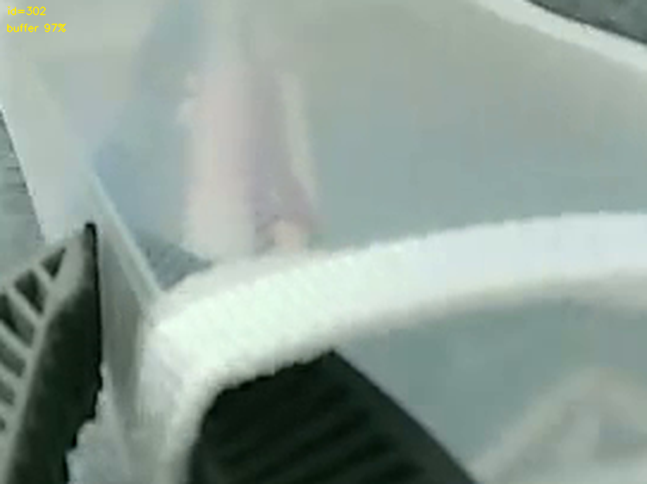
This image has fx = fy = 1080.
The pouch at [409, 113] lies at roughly 27 cm from the camera.
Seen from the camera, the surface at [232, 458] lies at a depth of 10 cm.
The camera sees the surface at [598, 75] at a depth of 29 cm.
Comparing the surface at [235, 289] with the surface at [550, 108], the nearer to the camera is the surface at [235, 289].
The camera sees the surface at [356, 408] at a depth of 10 cm.
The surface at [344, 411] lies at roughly 10 cm from the camera.
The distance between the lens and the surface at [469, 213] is 27 cm.
